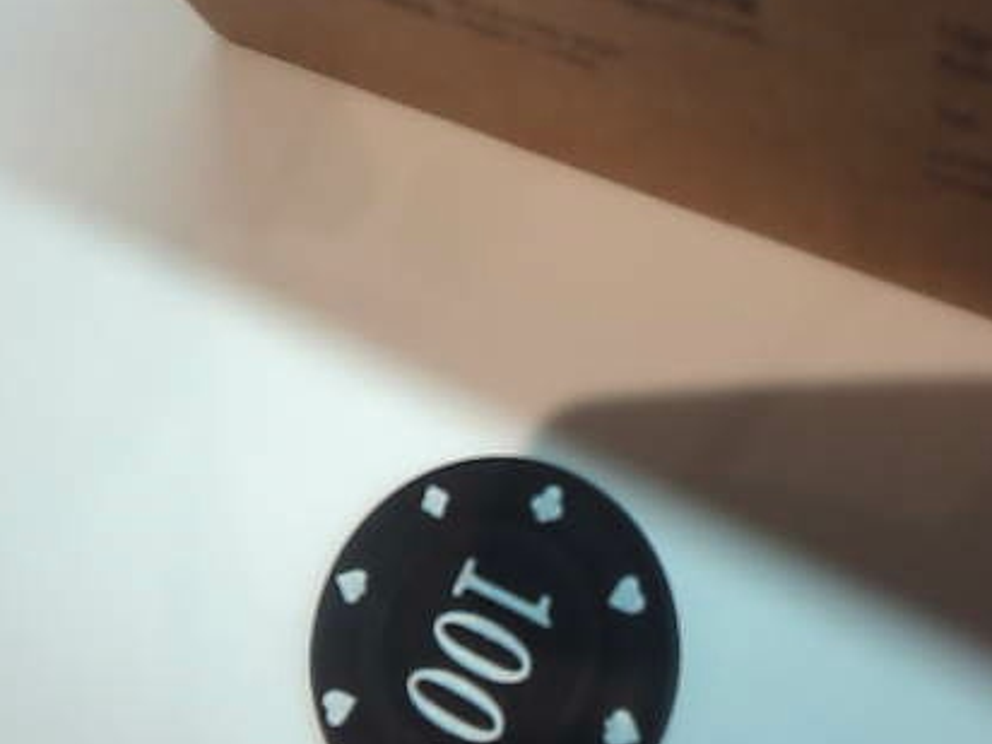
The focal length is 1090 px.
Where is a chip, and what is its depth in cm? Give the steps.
Position in the image: (494, 651)
Edge pixels: (320, 598), (669, 707)
Apparent size = sqrt((669 - 320)^2 + (707 - 598)^2) = 366 px
Real size ≈ 3.8 cm
Distance = focal length * real size / apparent size = 1090 * 3.8 / 366 = 11.3 cm
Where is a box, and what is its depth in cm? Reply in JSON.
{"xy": [981, 73], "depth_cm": 6.5}
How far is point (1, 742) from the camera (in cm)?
12.2
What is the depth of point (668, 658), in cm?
10.1
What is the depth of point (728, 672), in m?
0.10
